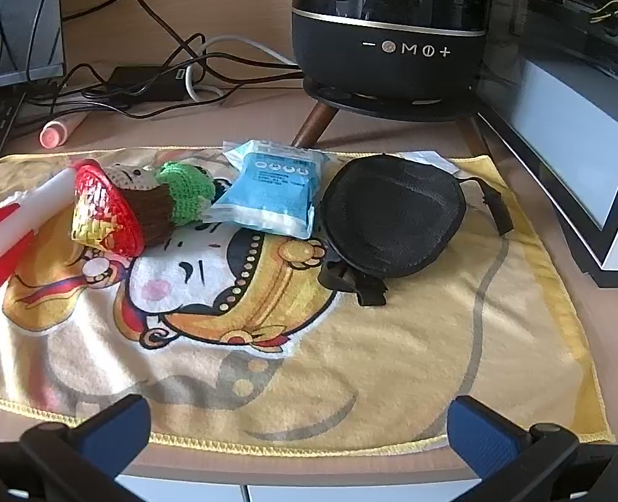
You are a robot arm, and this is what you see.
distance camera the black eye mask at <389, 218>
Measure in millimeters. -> About 336 millimeters.
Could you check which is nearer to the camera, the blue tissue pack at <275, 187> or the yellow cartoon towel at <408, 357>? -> The yellow cartoon towel.
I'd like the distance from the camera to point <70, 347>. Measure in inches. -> About 9.9 inches.
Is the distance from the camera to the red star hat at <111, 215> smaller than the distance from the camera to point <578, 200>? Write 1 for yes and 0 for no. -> 1
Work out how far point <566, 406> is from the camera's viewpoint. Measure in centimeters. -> About 22.5 centimeters.
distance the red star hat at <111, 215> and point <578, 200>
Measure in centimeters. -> About 36.4 centimeters.
